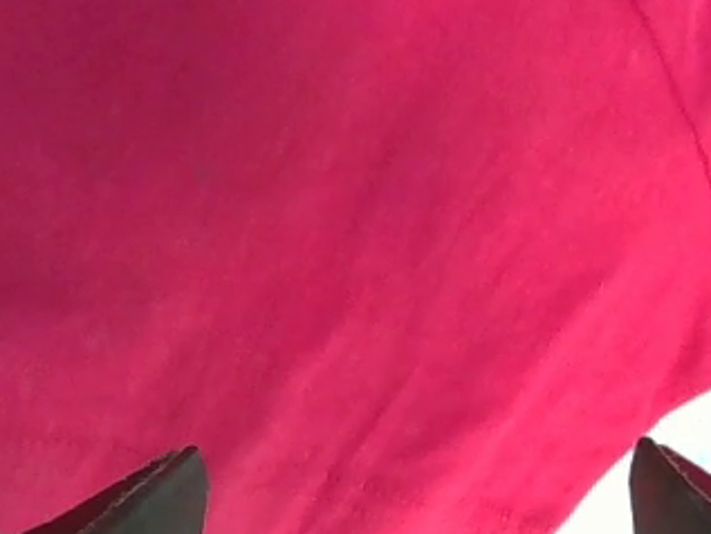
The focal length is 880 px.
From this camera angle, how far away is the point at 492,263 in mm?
202

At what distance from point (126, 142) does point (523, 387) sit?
0.377 feet

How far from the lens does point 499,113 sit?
188 mm

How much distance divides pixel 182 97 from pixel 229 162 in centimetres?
1.5

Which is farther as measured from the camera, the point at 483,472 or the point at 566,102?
the point at 483,472

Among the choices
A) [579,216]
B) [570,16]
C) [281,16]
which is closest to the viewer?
[281,16]

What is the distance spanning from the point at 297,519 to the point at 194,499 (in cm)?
6.9

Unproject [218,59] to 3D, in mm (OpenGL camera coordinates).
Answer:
(-24, 36, -161)

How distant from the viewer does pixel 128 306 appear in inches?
6.77

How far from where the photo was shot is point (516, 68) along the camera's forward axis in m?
0.18

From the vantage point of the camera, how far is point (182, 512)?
137 mm

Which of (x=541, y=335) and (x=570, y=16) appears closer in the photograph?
(x=570, y=16)

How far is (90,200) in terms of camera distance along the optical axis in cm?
16.0

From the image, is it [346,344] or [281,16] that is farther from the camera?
[346,344]

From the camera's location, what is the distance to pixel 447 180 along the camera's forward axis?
0.19 m

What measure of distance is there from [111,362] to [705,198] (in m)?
0.15

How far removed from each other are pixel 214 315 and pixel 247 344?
10mm

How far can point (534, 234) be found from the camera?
20.4 centimetres

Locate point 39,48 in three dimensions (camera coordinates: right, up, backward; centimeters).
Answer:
(-5.1, 3.5, -14.9)

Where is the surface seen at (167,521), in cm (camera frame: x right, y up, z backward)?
(-2.8, -3.8, -12.9)

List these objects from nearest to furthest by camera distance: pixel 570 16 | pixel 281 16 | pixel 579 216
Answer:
pixel 281 16, pixel 570 16, pixel 579 216

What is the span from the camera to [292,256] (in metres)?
0.18

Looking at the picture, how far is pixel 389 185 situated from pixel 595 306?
7.0 cm
